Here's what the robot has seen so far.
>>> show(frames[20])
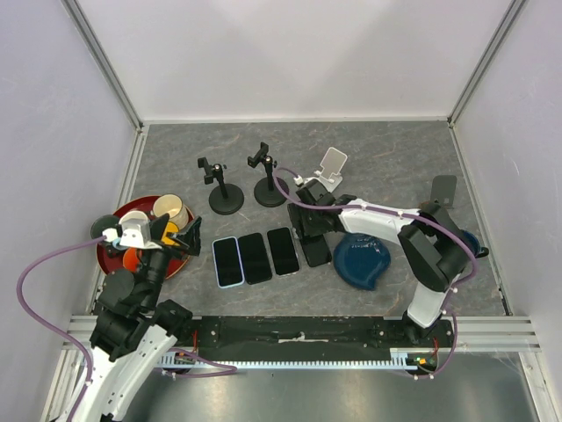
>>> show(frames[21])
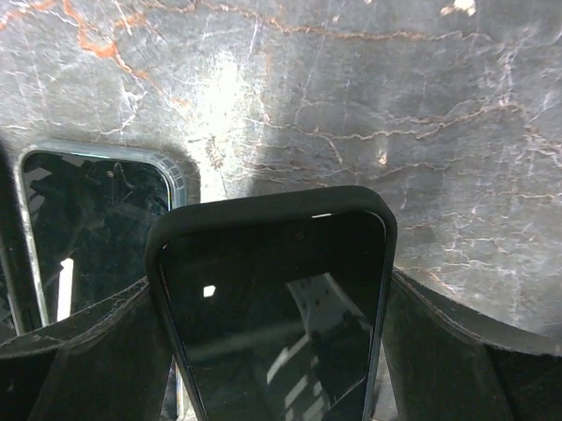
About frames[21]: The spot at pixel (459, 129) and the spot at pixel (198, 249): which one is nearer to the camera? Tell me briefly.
Looks like the spot at pixel (198, 249).
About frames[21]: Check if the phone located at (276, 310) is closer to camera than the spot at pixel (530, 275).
yes
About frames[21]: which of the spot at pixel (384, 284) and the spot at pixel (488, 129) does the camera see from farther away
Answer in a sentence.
It's the spot at pixel (488, 129).
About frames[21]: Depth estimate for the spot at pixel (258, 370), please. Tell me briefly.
Approximately 12.8 cm.
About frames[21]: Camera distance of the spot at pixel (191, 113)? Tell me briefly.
Roughly 15.0 cm from the viewpoint.
